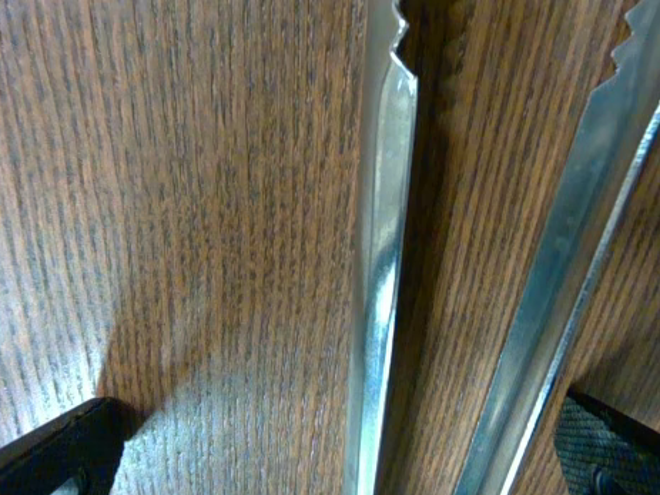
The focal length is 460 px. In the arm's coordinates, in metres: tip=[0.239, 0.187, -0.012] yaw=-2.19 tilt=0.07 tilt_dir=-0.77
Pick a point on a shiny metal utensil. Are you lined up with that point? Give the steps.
Shiny metal utensil: pixel (389, 83)
Where the gripper would land: (337, 416)
Gap right in the picture ≈ 0.008 m
Gap up in the picture ≈ 0.065 m
Picture right, in the arm's axes = (cos(yaw), sin(yaw)) = (cos(-2.19), sin(-2.19)) = (-0.580, -0.814)
Picture up, in the arm's axes = (-sin(yaw), cos(yaw)) = (0.814, -0.580)
Move = gap right × picture right + gap up × picture up = 0.008 × (-0.580, -0.814) + 0.065 × (0.814, -0.580) = (0.048, -0.044) m
Goal = tip + move = (0.239, 0.187) + (0.048, -0.044) = (0.287, 0.143) m
Distance to move = √(0.048² + (-0.044)²) = 0.065 m
Lined up (within 0.02 m)? 0.065 ≥ 0.02, so no
